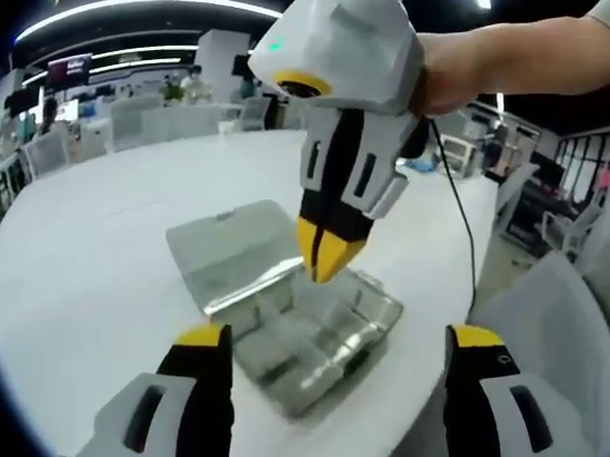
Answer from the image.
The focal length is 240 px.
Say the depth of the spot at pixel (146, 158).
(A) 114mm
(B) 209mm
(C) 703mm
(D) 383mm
C
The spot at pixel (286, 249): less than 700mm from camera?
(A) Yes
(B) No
A
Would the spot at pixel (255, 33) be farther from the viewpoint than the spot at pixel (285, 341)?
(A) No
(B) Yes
B
